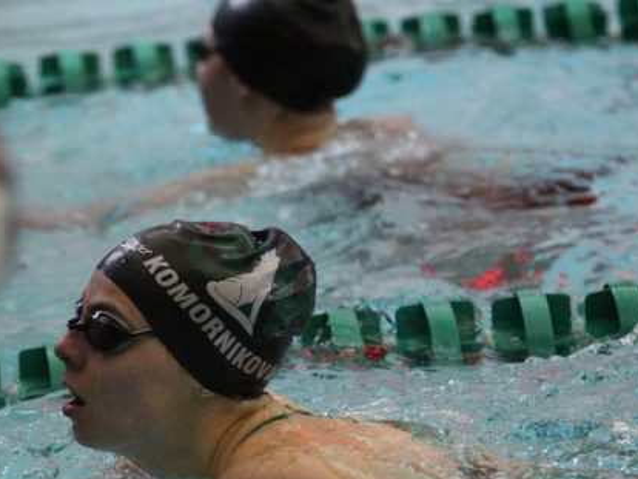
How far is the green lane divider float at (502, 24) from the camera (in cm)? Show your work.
Edges: (471, 25), (534, 25)
Physical span ~ 22.7 cm
Apparent span = 534 - 471 = 63 px
Focal length ~ 3650 px
Distance from the camera = focal length * physical span / apparent span = 3650 * 22.7 / 63 = 1315.2 cm
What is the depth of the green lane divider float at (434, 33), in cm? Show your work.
Edges: (402, 32), (459, 22)
Physical span ~ 21.0 cm
Apparent span = sqrt((459 - 402)**2 + (32 - 22)**2) = 58 px
Distance from the camera = focal length * physical span / apparent span = 3650 * 21.0 / 58 = 1321.6 cm
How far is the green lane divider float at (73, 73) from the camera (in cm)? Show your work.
Edges: (38, 74), (100, 70)
Physical span ~ 22.1 cm
Apparent span = sqrt((100 - 38)**2 + (74 - 70)**2) = 62 px
Distance from the camera = focal length * physical span / apparent span = 3650 * 22.1 / 62 = 1301.0 cm
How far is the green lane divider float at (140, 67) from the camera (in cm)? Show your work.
Edges: (112, 64), (176, 64)
Physical span ~ 22.6 cm
Apparent span = 176 - 112 = 64 px
Distance from the camera = focal length * physical span / apparent span = 3650 * 22.6 / 64 = 1288.9 cm
